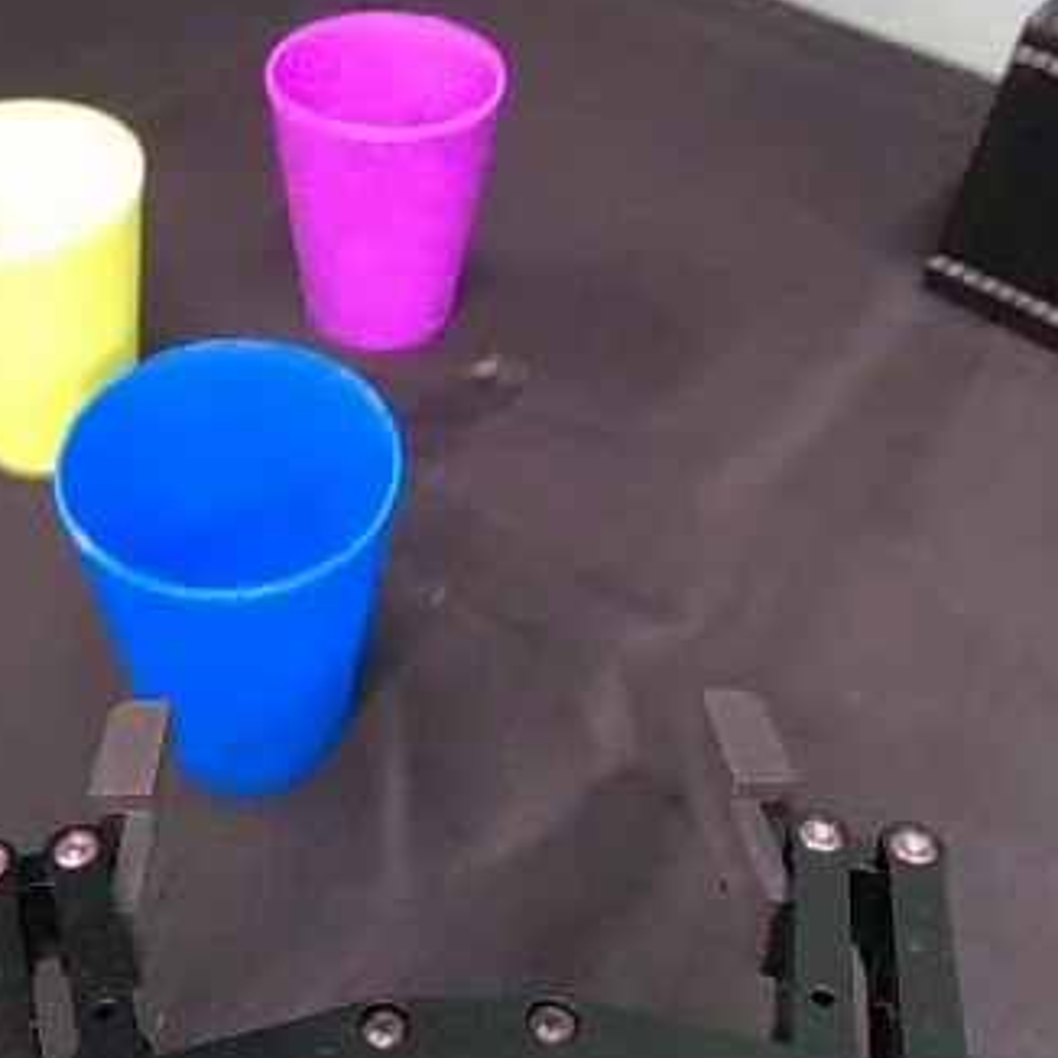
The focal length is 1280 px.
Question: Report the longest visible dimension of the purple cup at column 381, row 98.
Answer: From one end to the other, the purple cup at column 381, row 98 is roughly 9.6 centimetres.

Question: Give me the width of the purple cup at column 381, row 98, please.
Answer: A gripper closing on the purple cup at column 381, row 98 needs an opening of about 5.3 centimetres.

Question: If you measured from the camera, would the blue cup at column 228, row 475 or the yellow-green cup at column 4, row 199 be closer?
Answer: Of the blue cup at column 228, row 475 and the yellow-green cup at column 4, row 199, the lower depth value goes to the blue cup.

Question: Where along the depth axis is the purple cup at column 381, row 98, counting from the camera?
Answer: From the viewpoint of this photo, the purple cup at column 381, row 98 is 38.0 centimetres away.

